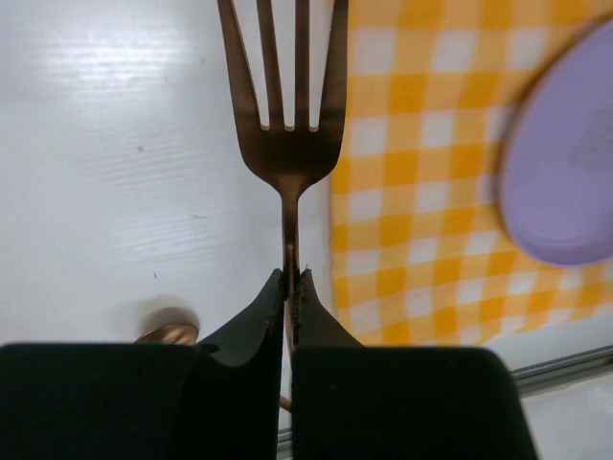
- Could you check if the spot at pixel <526, 406> is closer to the camera than 100cm? Reply YES or NO.
- YES
- Compare the spot at pixel <240, 208> with the spot at pixel <537, 407>: which one is closer to the camera?
- the spot at pixel <240, 208>
- I'd like the distance from the camera to the spot at pixel <175, 267>. Roughly is fine.
- 27cm
